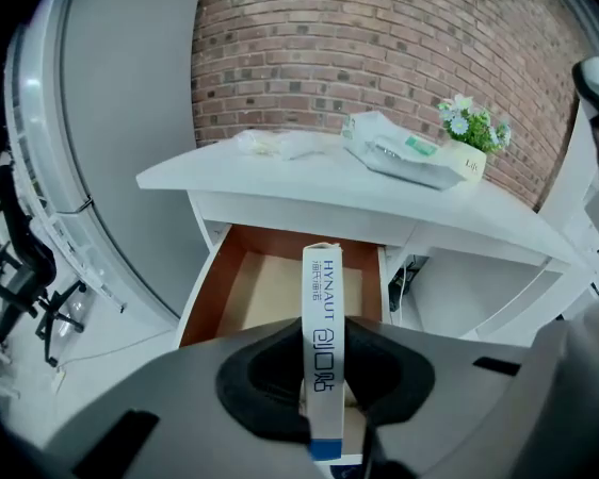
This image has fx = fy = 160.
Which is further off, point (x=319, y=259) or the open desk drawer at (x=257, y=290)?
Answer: the open desk drawer at (x=257, y=290)
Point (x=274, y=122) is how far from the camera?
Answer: 56.9 cm
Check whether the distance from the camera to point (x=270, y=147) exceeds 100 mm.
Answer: yes
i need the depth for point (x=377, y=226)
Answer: 18.0 cm
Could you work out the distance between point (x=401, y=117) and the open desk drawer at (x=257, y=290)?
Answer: 76.9 cm
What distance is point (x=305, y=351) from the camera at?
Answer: 8.1 cm
